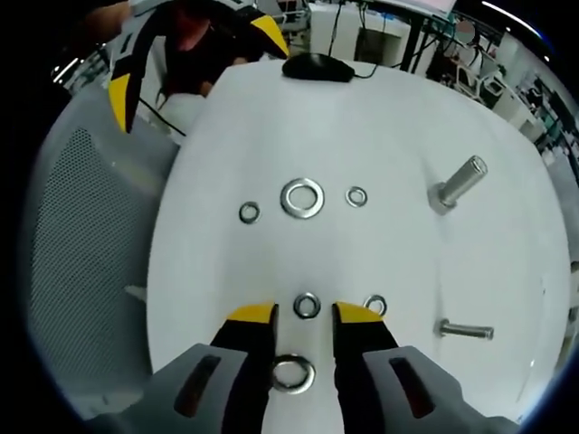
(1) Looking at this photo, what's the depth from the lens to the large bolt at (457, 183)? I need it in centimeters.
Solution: 11.6 cm.
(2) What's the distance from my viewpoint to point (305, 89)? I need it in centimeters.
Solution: 22.1 cm.
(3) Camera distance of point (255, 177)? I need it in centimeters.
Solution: 16.6 cm.
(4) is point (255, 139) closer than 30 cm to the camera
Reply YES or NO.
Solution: YES.
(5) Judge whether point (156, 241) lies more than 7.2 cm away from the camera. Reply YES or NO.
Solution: YES.
